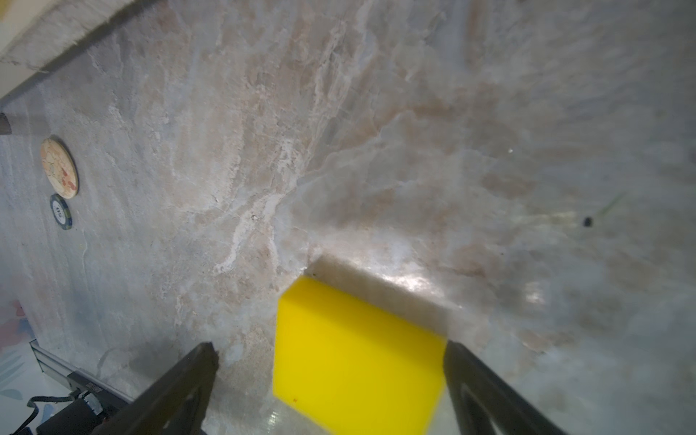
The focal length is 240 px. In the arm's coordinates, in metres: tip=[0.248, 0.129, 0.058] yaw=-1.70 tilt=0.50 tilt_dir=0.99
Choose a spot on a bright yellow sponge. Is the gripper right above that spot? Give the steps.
Bright yellow sponge: at (359, 375)
Going straight down, the gripper lands at: (351, 314)
Offset right in the picture ≈ 0.006 m
Offset up in the picture ≈ -0.026 m
Picture right, in the arm's axes = (cos(yaw), sin(yaw)) = (cos(-1.70), sin(-1.70)) = (-0.129, -0.992)
Picture up, in the arm's axes = (-sin(yaw), cos(yaw)) = (0.992, -0.129)
Move = offset right * picture right + offset up * picture up = 0.006 * (-0.129, -0.992) + (-0.026) * (0.992, -0.129) = (-0.027, -0.003) m
Goal = tip + move = (0.248, 0.129) + (-0.027, -0.003) = (0.221, 0.126) m
Length of the move = sqrt((-0.027)^2 + (-0.003)^2) = 0.027 m
Lined up (within 0.02 m)? 0.027 >= 0.02, so no
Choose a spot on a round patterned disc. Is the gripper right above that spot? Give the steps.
Round patterned disc: at (59, 166)
Going straight down, the gripper lands at: (351, 314)
Offset right in the picture ≈ -0.319 m
Offset up in the picture ≈ 0.057 m
Picture right, in the arm's axes = (cos(yaw), sin(yaw)) = (cos(-1.70), sin(-1.70)) = (-0.129, -0.992)
Picture up, in the arm's axes = (-sin(yaw), cos(yaw)) = (0.992, -0.129)
Move = offset right * picture right + offset up * picture up = -0.319 * (-0.129, -0.992) + 0.057 * (0.992, -0.129) = (0.098, 0.309) m
Goal = tip + move = (0.248, 0.129) + (0.098, 0.309) = (0.346, 0.438) m
Length of the move = sqrt(0.098^2 + 0.309^2) = 0.324 m
Lined up (within 0.02 m)? 0.324 >= 0.02, so no
